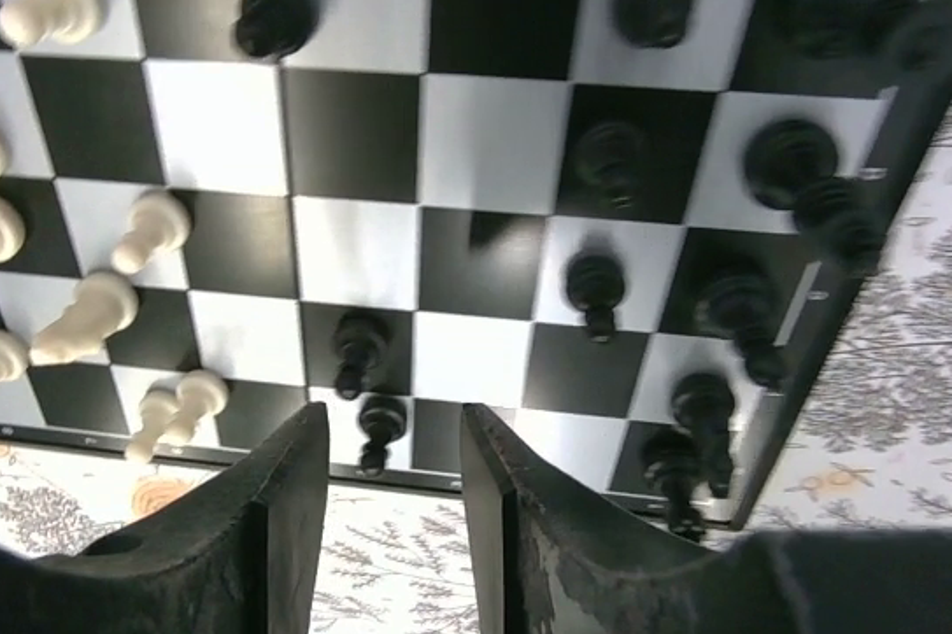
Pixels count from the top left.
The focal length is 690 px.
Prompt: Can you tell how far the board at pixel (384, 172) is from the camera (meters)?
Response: 0.165 meters

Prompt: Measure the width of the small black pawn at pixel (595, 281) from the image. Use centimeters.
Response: 1.3 centimeters

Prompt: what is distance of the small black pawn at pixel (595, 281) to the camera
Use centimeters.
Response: 16.6 centimeters

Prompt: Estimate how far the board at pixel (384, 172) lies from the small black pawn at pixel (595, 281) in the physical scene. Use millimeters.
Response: 57 millimeters

